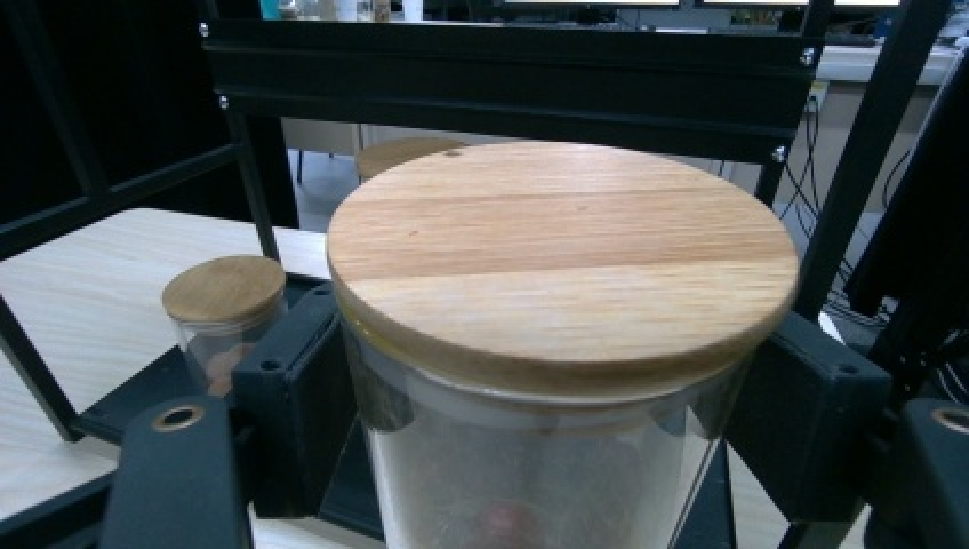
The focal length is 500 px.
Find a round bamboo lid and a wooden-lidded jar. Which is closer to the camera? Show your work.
Round bamboo lid: at (561, 271), depth: about 6.3 cm
Wooden-lidded jar: at (222, 303), depth: about 28.0 cm
Compare the depths: 6.3 < 28.0
Answer: round bamboo lid
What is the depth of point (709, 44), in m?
0.263
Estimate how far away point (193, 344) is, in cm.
28.3
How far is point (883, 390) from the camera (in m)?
0.067
